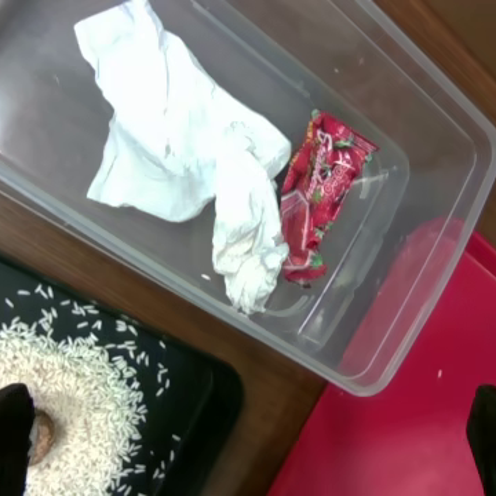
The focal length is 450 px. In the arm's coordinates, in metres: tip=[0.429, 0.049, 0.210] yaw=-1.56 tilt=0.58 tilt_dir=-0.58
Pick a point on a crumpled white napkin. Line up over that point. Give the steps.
Crumpled white napkin: at (179, 138)
Going straight down, the gripper lands at: (141, 304)
Error right in the picture ≈ 0.018 m
Error up in the picture ≈ 0.107 m
Picture right, in the arm's axes = (cos(yaw), sin(yaw)) = (cos(-1.56), sin(-1.56)) = (0.011, -1.000)
Picture up, in the arm's axes = (-sin(yaw), cos(yaw)) = (1.000, 0.011)
Move = error right * picture right + error up * picture up = 0.018 * (0.011, -1.000) + 0.107 * (1.000, 0.011) = (0.107, -0.017) m
New position = tip + move = (0.429, 0.049) + (0.107, -0.017) = (0.536, 0.032) m
Distance to move = sqrt(0.107^2 + (-0.017)^2) = 0.108 m
Already lined up (within 0.02 m)? 0.108 >= 0.02, so no
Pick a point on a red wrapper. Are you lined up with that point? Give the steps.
Red wrapper: at (321, 193)
Going straight down, the gripper lands at: (141, 304)
Error right in the picture ≈ 0.123 m
Error up in the picture ≈ 0.080 m
Picture right, in the arm's axes = (cos(yaw), sin(yaw)) = (cos(-1.56), sin(-1.56)) = (0.011, -1.000)
Picture up, in the arm's axes = (-sin(yaw), cos(yaw)) = (1.000, 0.011)
Move = error right * picture right + error up * picture up = 0.123 * (0.011, -1.000) + 0.080 * (1.000, 0.011) = (0.081, -0.122) m
New position = tip + move = (0.429, 0.049) + (0.081, -0.122) = (0.510, -0.073) m
Distance to move = sqrt(0.081^2 + (-0.122)^2) = 0.146 m
Lined up (within 0.02 m)? 0.146 >= 0.02, so no
